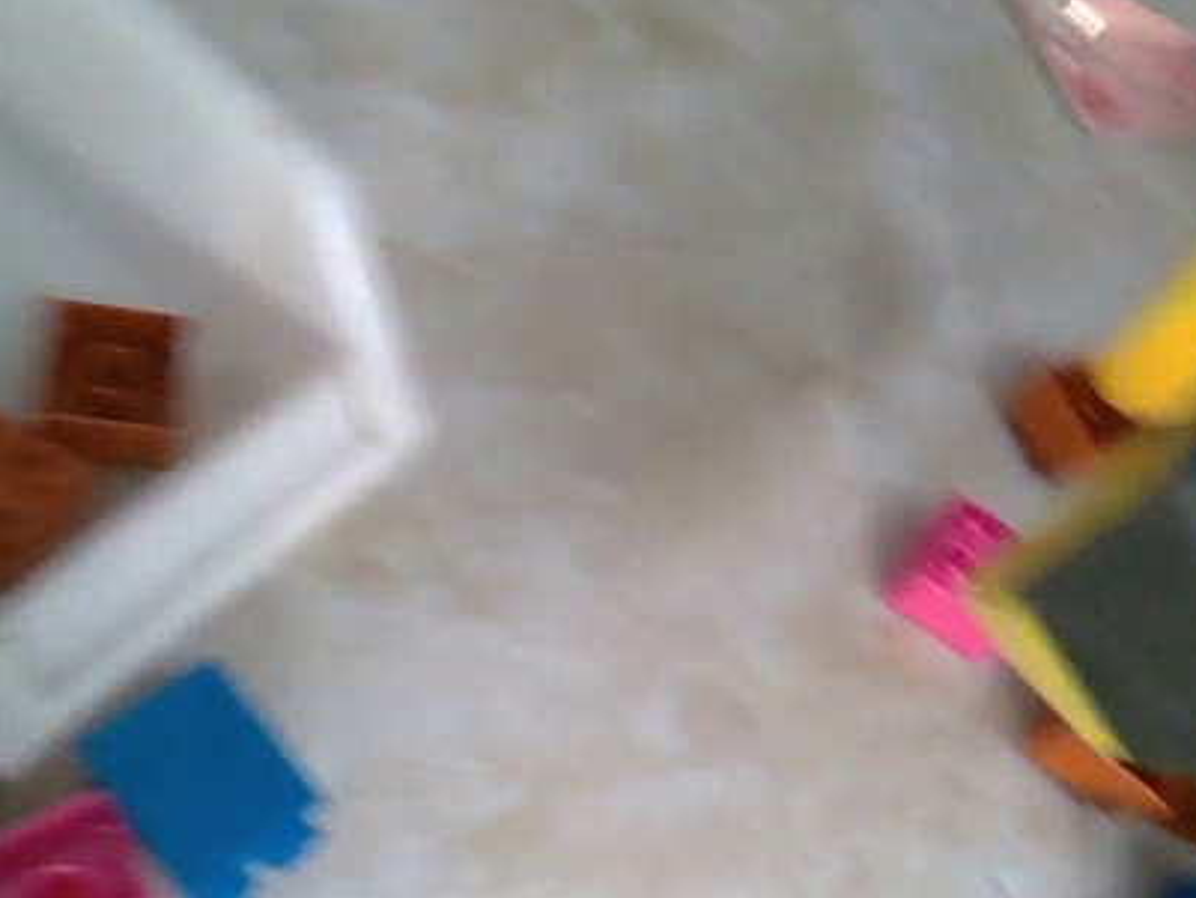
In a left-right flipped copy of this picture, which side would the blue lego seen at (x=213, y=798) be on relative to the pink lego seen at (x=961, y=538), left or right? right
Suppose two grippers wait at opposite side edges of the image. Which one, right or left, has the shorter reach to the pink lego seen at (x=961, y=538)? right
